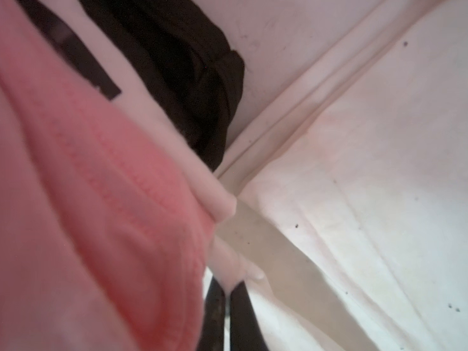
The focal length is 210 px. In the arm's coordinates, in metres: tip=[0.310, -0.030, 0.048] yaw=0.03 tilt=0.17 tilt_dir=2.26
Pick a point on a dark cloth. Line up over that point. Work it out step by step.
Dark cloth: pixel (176, 48)
Spot straight below the gripper: (229, 228)
Error right in the picture ≈ -0.023 m
Error up in the picture ≈ 0.093 m
Picture right, in the arm's axes = (cos(yaw), sin(yaw)) = (cos(0.03), sin(0.03)) = (1.000, 0.030)
Picture up, in the arm's axes = (-sin(yaw), cos(yaw)) = (-0.030, 1.000)
Move = error right × picture right + error up × picture up = -0.023 × (1.000, 0.030) + 0.093 × (-0.030, 1.000) = (-0.026, 0.092) m
New position = tip + move = (0.310, -0.030) + (-0.026, 0.092) = (0.284, 0.062) m
Distance to move = √((-0.026)² + 0.092²) = 0.096 m
Lined up already (within 0.02 m)? 0.096 ≥ 0.02, so no
